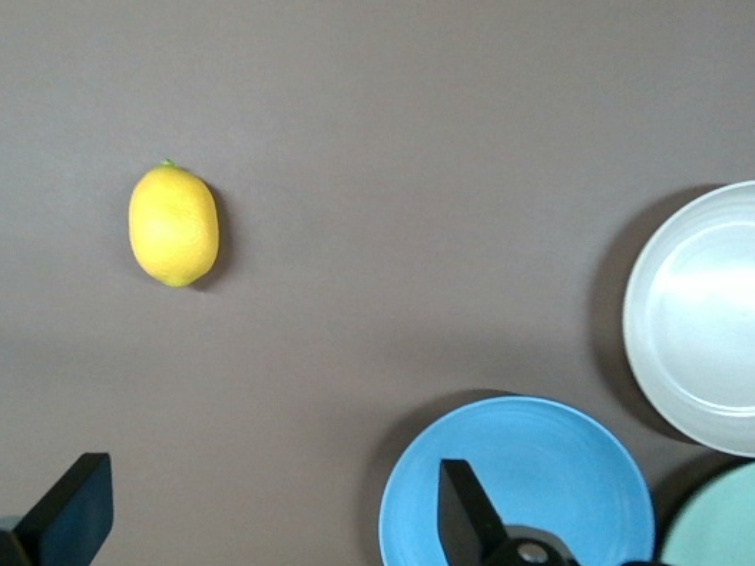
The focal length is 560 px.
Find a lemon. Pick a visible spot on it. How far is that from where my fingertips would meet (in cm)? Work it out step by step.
Where the fingertips would meet: at (276, 485), depth ≈ 16.4 cm
Lemon: at (171, 208), depth ≈ 37.4 cm
Forward = object depth - fingertip depth = 37.4 - 16.4 = 21.0 cm
Right of the fingertips ≈ -8.4 cm
Down from the fingertips ≈ -10.7 cm
Distance = √(forward² + right² + down²) = √(21.0² + (-8.4)² + (-10.7)²) = 25.0 cm
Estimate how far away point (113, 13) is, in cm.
42.9
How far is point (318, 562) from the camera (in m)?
0.435
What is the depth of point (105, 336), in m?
0.438
